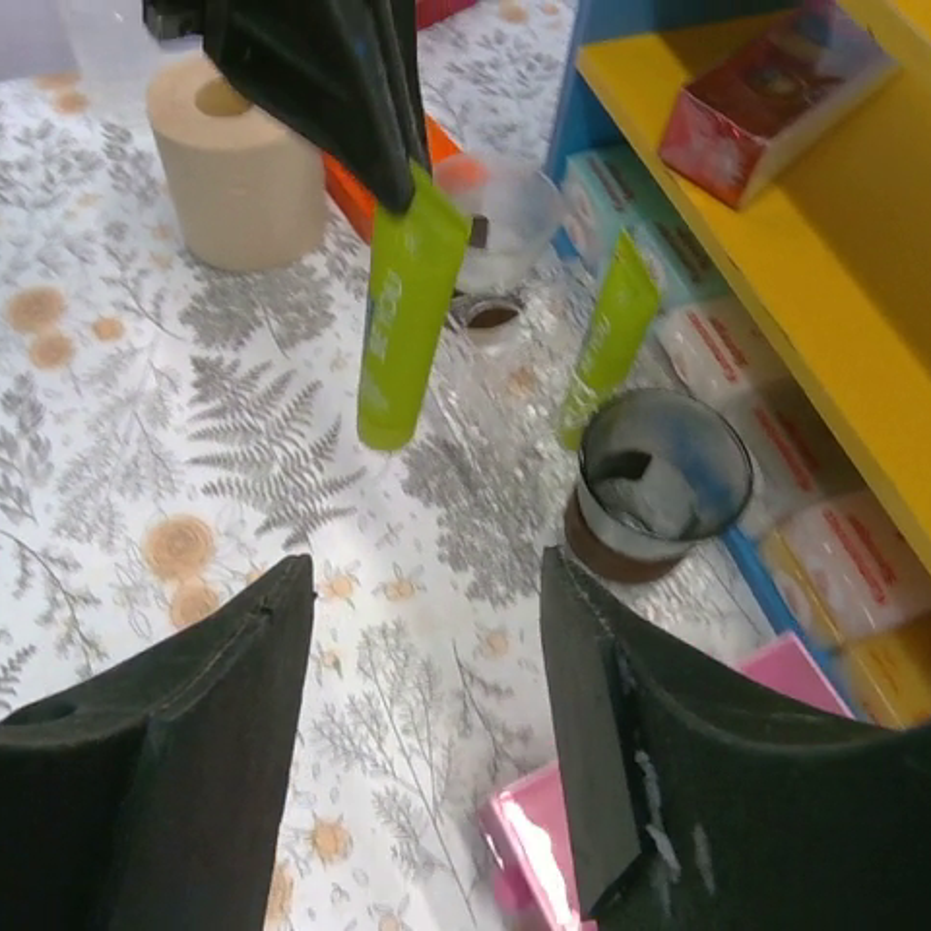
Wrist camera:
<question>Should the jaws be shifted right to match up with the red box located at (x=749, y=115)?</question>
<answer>Yes.</answer>
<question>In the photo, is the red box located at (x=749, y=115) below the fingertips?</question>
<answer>No.</answer>
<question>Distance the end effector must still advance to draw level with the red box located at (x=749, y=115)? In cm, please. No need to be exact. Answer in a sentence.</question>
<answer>For the fingertips to be even with the red box located at (x=749, y=115), the arm must advance 29 cm.</answer>
